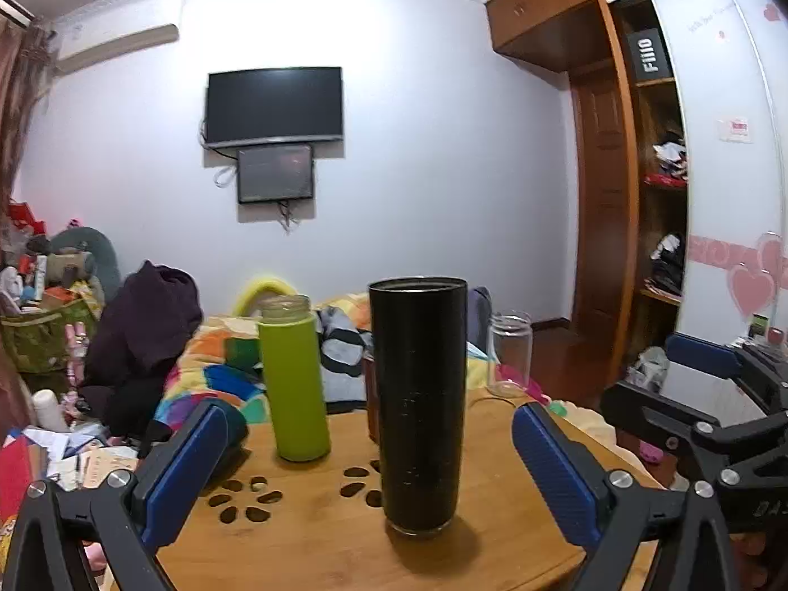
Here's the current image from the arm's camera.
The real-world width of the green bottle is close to 6 centimeters.
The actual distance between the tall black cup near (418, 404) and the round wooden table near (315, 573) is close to 16 centimeters.
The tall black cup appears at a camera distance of 21 centimeters.
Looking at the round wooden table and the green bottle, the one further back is the green bottle.
